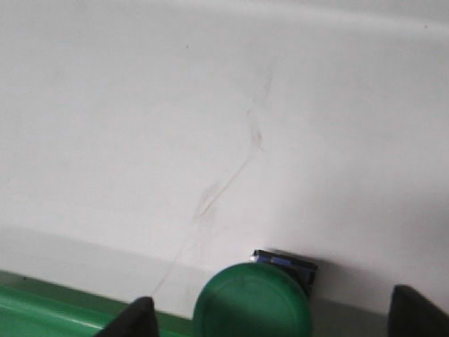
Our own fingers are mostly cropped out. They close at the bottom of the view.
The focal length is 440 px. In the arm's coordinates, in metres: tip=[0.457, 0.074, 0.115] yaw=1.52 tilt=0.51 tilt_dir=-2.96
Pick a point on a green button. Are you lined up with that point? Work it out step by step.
Green button: at (252, 318)
Going straight down, the gripper lands at: (288, 316)
Offset right in the picture ≈ -0.011 m
Offset up in the picture ≈ -0.001 m
Picture right, in the arm's axes = (cos(yaw), sin(yaw)) = (cos(1.52), sin(1.52)) = (0.051, 0.999)
Picture up, in the arm's axes = (-sin(yaw), cos(yaw)) = (-0.999, 0.051)
Move = offset right × picture right + offset up × picture up = -0.011 × (0.051, 0.999) + (-0.001) × (-0.999, 0.051) = (0.000, -0.011) m
Target = tip + move = (0.457, 0.074) + (0.000, -0.011) = (0.457, 0.063) m
Distance to move = √(0.000² + (-0.011)²) = 0.011 m
Lined up (within 0.02 m)? 0.011 < 0.02, so yes
